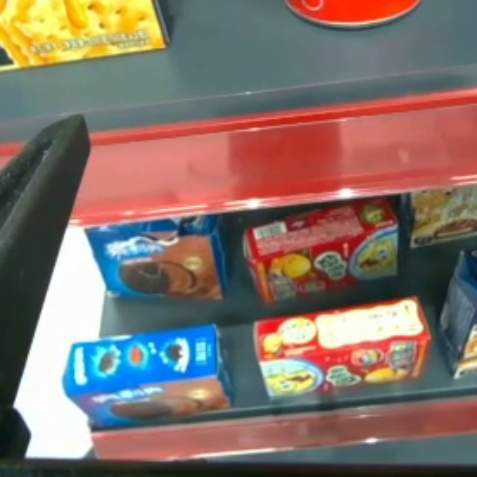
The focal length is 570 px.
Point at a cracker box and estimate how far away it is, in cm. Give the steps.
Position in the image: (329, 349)
Edges: (259, 361), (428, 335)
Span in the image = sqrt((428 - 259)^2 + (361 - 335)^2) = 171 px
True span ≈ 14.2 cm
Depth = focal length * true span / span in the image = 570 * 14.2 / 171 = 47.3 cm
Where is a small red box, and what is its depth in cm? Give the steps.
Position in the image: (325, 249)
Edges: (249, 266), (396, 234)
Span in the image = sqrt((396 - 249)^2 + (266 - 234)^2) = 150 px
True span ≈ 14.2 cm
Depth = focal length * true span / span in the image = 570 * 14.2 / 150 = 54.0 cm
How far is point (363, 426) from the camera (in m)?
0.517
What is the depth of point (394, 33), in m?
0.243
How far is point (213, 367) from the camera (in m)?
0.476
